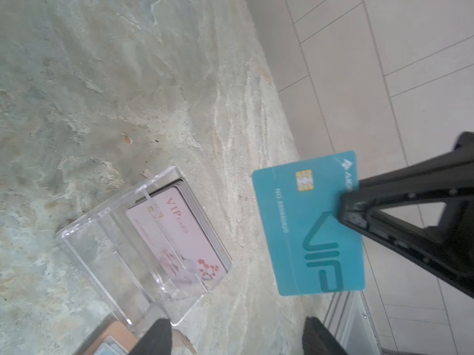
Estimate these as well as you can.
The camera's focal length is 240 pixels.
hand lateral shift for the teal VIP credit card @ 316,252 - Right: 5.6 centimetres.
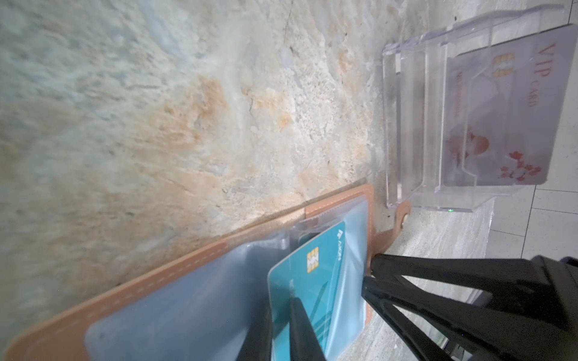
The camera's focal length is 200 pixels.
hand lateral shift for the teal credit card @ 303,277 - Right: 1.2 centimetres.
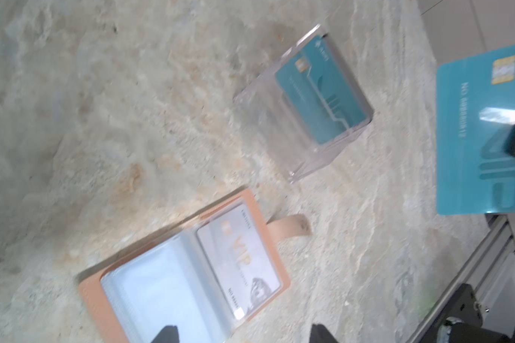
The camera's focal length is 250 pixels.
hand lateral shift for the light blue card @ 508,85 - Right: 15.2 centimetres.
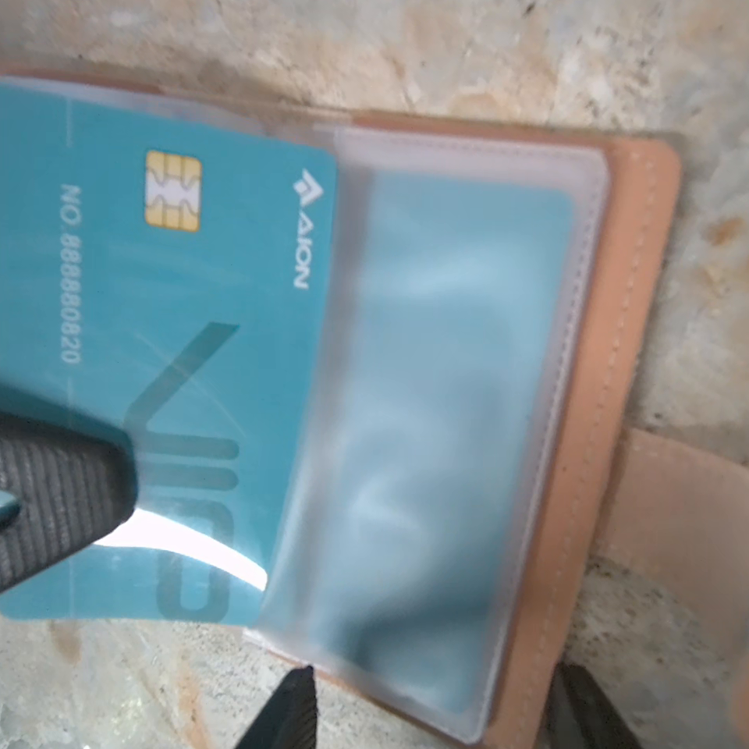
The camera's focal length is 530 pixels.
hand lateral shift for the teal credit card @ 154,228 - Left: 4.9 centimetres.
